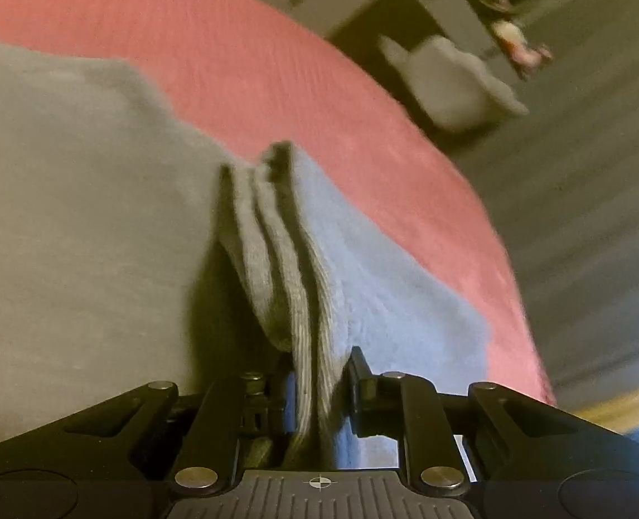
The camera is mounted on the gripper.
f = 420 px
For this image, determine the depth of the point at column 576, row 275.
approx. 1.27 m
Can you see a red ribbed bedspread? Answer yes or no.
yes
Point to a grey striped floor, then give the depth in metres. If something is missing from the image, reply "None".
column 623, row 138, 1.23 m
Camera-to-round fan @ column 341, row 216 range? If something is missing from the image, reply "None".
None
